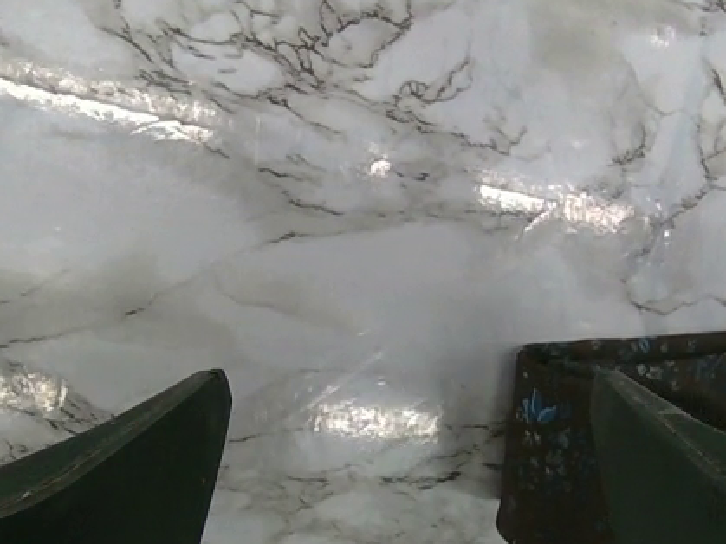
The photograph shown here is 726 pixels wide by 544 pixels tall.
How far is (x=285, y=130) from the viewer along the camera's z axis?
22.3 cm

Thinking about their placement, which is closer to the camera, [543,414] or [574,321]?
[543,414]

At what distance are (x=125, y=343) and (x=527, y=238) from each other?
0.141 m

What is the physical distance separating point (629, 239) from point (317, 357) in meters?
0.129

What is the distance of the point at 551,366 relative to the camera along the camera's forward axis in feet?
0.769

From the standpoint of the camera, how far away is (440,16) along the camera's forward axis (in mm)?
232

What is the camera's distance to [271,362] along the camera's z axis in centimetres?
22.8

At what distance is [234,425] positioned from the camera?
226mm

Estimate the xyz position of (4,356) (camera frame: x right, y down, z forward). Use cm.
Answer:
(-10.5, 2.5, 20.8)

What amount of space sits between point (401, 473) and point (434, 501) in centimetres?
1.8

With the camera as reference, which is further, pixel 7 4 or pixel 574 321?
pixel 574 321

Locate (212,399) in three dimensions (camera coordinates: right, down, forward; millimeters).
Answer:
(-31, 27, 144)

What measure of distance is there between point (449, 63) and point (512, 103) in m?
0.027

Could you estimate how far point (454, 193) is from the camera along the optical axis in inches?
9.39

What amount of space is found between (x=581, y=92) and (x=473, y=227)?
66 millimetres

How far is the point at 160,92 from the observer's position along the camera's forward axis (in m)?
0.213

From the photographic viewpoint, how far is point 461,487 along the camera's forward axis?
249mm

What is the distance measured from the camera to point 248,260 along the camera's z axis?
223 millimetres

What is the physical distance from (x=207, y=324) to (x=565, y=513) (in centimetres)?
13.2

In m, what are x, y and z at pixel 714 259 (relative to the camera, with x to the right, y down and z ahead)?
(0.146, -0.006, 0.269)

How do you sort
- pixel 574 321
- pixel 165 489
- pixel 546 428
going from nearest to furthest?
1. pixel 165 489
2. pixel 546 428
3. pixel 574 321

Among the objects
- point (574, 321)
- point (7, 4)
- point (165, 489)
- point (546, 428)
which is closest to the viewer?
point (165, 489)
